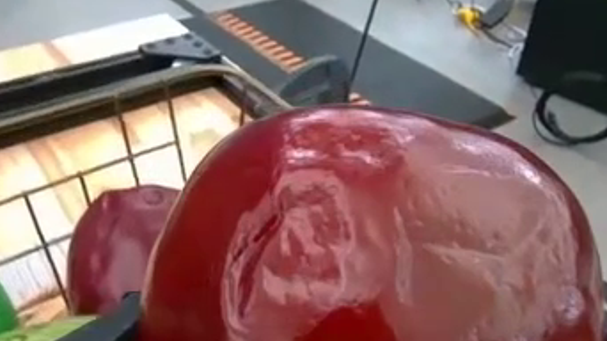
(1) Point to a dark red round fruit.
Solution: 371,311
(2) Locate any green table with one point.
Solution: I don't see the green table anywhere in the frame.
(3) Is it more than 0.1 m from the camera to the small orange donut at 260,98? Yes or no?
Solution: The camera can't see the small orange donut from here.
